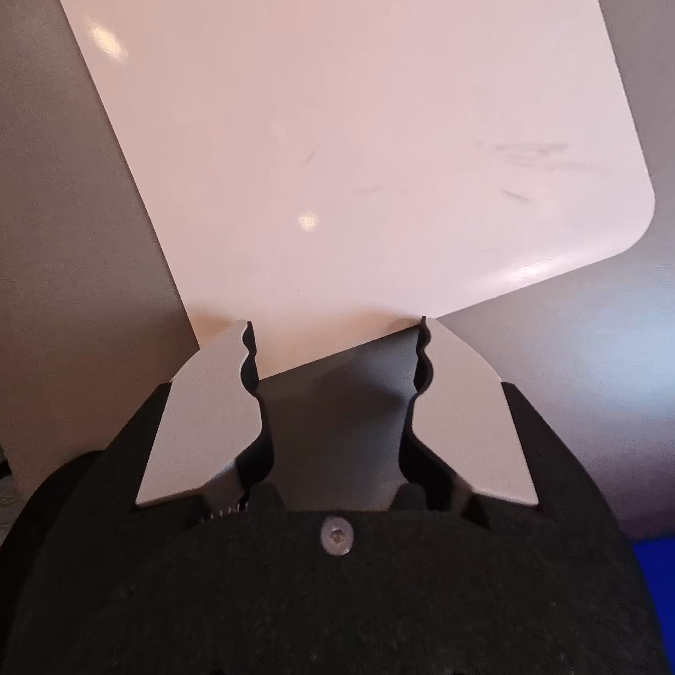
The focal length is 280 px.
Prompt: Out of the spot at (x=270, y=6) and the spot at (x=130, y=398), which is closer in?
[A] the spot at (x=270, y=6) [B] the spot at (x=130, y=398)
Response: A

Prompt: the spot at (x=566, y=78) further than 8 inches from cam
[A] No [B] Yes
Response: A

Prompt: Can you estimate how far the spot at (x=208, y=455) is from the spot at (x=566, y=78)?
[A] 17.4 inches [B] 1.7 inches [C] 8.0 inches [D] 3.7 inches
Response: C

